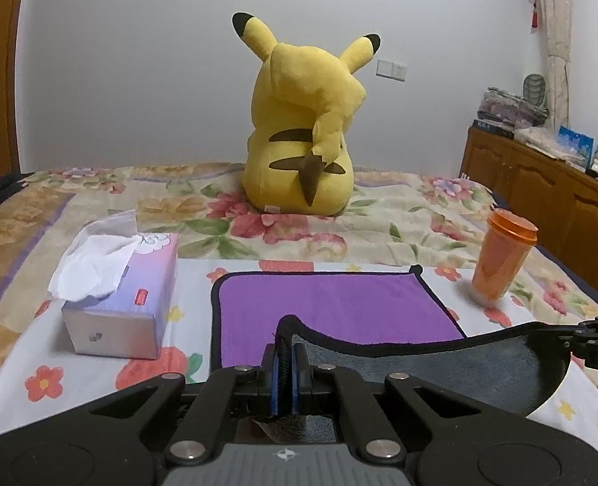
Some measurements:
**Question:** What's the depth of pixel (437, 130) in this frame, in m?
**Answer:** 1.771 meters.

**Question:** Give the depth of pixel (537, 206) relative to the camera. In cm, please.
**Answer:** 130.8 centimeters.

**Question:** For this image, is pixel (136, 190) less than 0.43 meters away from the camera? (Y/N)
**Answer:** N.

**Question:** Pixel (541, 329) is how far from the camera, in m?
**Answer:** 0.223 meters.

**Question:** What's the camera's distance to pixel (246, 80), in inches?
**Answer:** 57.6 inches.

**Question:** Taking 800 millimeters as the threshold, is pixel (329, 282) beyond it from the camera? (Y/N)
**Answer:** N.

